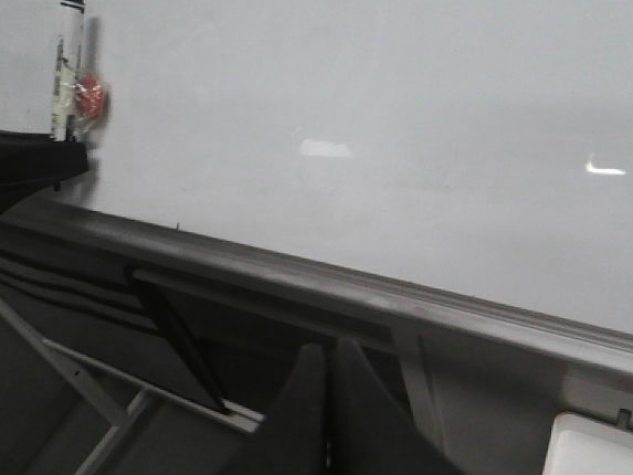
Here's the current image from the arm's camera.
depth reading for the spot at (23, 147) = 357 mm
the spot at (593, 467) depth estimate = 348 mm
the spot at (180, 218) observed depth = 373 mm
nearest pick (the spot at (396, 266), the spot at (143, 4)) = The spot at (396, 266)
